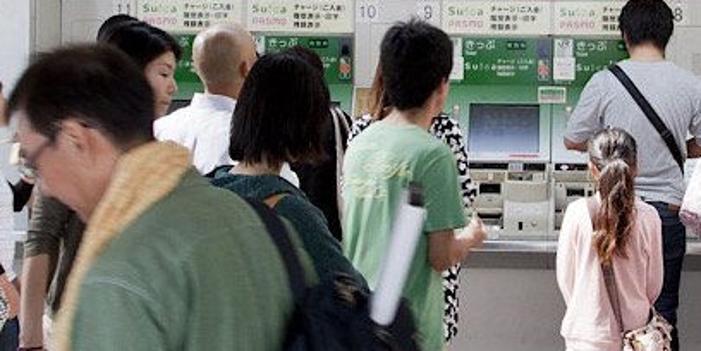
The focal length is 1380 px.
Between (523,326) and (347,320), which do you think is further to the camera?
(523,326)

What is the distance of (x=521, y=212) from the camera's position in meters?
5.86

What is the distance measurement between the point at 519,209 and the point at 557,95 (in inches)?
22.9

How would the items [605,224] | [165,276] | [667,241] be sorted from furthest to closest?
[667,241], [605,224], [165,276]

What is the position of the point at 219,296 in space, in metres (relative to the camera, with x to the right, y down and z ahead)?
(-0.18, 0.16, 1.89)

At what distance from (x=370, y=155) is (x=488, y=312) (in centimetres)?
262

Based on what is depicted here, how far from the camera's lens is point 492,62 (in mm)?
6140

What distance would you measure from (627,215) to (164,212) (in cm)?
266

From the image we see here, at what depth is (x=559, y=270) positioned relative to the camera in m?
4.51

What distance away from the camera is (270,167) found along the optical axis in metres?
2.98

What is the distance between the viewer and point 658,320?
4.42m

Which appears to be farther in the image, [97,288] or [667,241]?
[667,241]

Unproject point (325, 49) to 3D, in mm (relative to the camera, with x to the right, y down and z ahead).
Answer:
(-107, -565, 6248)

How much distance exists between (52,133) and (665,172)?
374 cm

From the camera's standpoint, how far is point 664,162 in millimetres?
5321

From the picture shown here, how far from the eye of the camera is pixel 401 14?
622 centimetres

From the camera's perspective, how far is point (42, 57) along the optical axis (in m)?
2.04

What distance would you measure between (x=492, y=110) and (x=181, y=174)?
4.23 metres

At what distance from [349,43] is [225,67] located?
2.44 meters

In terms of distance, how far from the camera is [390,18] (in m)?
6.22

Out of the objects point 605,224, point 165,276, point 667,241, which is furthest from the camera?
point 667,241

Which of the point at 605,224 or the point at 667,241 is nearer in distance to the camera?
the point at 605,224

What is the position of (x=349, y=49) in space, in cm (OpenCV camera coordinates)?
(0, -57, 625)
